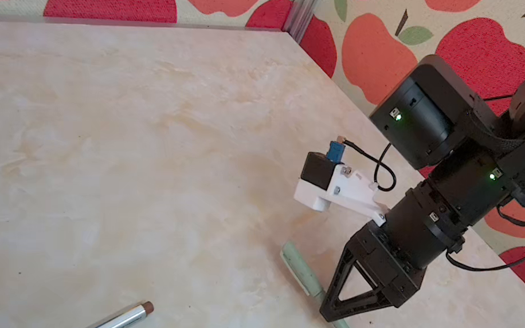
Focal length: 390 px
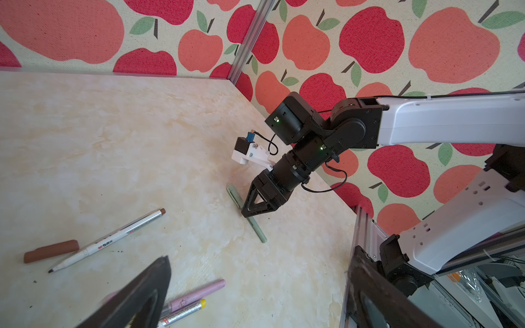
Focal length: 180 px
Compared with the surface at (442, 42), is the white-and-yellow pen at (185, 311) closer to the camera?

yes

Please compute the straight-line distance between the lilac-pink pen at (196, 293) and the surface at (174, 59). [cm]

60

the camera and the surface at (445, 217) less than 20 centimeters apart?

no

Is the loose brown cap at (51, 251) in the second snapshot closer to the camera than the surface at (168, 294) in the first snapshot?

yes

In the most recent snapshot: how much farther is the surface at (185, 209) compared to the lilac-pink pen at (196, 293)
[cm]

8

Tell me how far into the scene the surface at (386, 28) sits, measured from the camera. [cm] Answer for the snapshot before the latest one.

73

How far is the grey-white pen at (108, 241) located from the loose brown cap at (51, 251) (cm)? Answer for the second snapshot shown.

5

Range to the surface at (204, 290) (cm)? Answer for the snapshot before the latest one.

36

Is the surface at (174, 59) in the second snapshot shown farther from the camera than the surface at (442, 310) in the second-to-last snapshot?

yes

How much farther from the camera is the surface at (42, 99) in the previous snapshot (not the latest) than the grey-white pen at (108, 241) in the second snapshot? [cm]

20

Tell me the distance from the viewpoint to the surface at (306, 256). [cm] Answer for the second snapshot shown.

42

